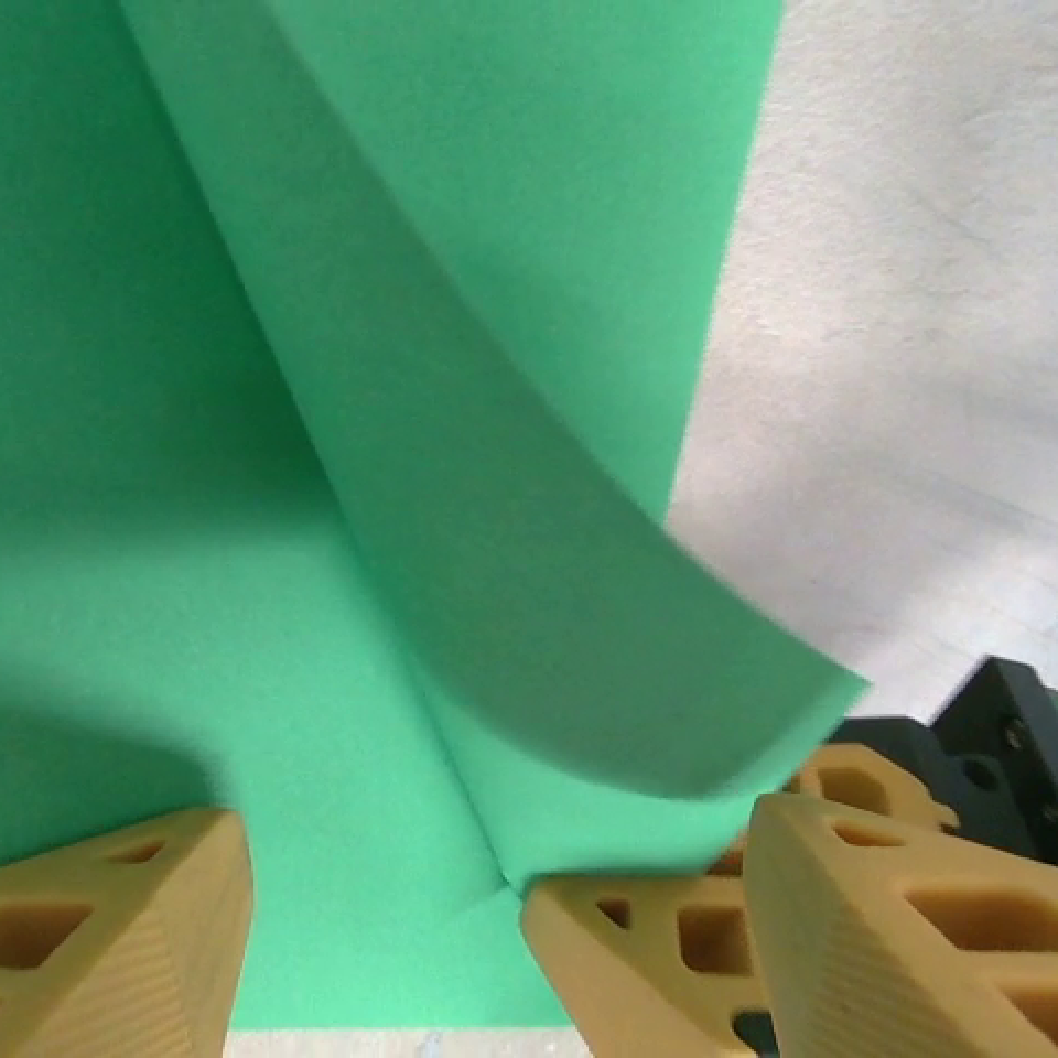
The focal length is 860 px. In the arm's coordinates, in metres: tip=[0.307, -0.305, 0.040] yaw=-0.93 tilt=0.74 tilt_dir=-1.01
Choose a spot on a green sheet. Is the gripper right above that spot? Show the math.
Green sheet: at (87, 611)
Going straight down, the gripper lands at: (382, 741)
Gap right in the picture ≈ -0.028 m
Gap up in the picture ≈ 0.031 m
Picture right, in the arm's axes = (cos(yaw), sin(yaw)) = (cos(-0.93), sin(-0.93)) = (0.598, -0.802)
Picture up, in the arm's axes = (-sin(yaw), cos(yaw)) = (0.802, 0.598)
Move = gap right × picture right + gap up × picture up = -0.028 × (0.598, -0.802) + 0.031 × (0.802, 0.598) = (0.008, 0.041) m
Goal = tip + move = (0.307, -0.305) + (0.008, 0.041) = (0.315, -0.264) m
Distance to move = √(0.008² + 0.041²) = 0.042 m
Lined up (within 0.02 m)? 0.042 ≥ 0.02, so no
